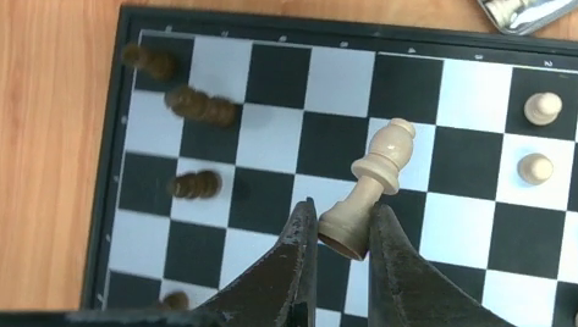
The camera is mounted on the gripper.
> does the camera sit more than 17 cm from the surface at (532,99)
Yes.
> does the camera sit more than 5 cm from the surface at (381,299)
Yes.
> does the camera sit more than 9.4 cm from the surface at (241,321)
No.
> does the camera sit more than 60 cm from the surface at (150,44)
No.
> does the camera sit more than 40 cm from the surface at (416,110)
No.
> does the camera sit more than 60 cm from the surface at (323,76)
No.
